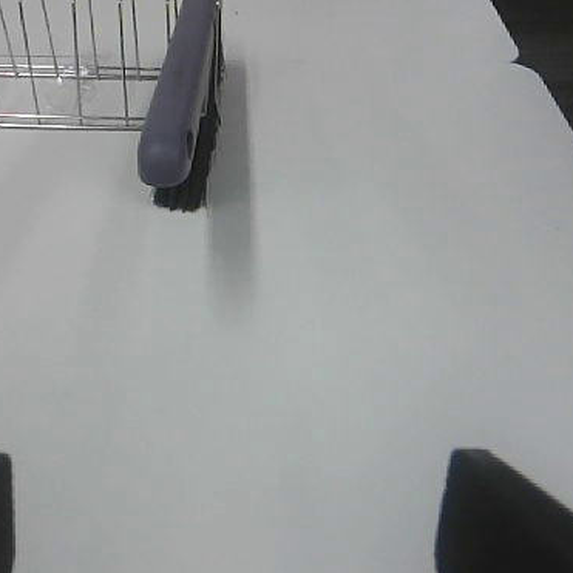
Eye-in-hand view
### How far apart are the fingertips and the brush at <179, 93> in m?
0.388

